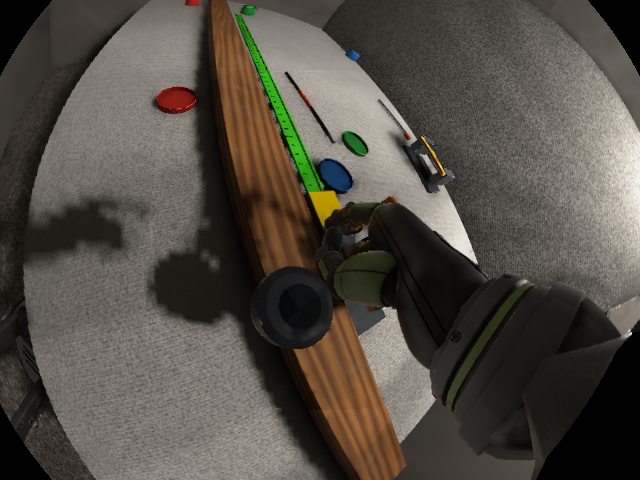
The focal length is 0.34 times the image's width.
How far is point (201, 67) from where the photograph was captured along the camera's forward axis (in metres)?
0.458

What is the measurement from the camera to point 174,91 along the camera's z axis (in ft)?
1.242

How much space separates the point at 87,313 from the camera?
0.174m

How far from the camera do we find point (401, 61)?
4.185 feet

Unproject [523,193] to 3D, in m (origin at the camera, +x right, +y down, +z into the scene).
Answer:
(1.251, -0.286, 0.892)

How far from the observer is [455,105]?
1.095 m

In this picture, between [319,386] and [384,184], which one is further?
[384,184]

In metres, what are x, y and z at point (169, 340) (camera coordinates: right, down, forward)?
(-0.221, 0.148, 0.241)

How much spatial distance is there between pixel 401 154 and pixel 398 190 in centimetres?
27.7

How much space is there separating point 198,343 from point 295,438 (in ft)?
0.785

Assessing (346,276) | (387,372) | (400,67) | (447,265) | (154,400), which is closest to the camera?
(447,265)

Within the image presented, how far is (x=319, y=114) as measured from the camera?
0.653 metres

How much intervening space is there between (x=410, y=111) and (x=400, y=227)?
1748mm

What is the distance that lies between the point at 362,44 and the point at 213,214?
89.16 inches

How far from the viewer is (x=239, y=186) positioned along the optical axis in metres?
0.332

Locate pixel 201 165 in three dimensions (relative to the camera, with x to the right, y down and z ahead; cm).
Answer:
(-23.5, -14.8, 36.8)

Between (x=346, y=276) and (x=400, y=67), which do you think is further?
(x=400, y=67)

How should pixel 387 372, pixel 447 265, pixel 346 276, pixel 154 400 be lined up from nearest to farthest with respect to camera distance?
pixel 447 265
pixel 346 276
pixel 154 400
pixel 387 372

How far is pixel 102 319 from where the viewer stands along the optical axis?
0.188m

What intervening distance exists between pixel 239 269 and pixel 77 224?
1.046 ft

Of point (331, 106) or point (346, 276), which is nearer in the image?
point (346, 276)

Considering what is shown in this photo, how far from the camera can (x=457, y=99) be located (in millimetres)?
1067

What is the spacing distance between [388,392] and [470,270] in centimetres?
48.7
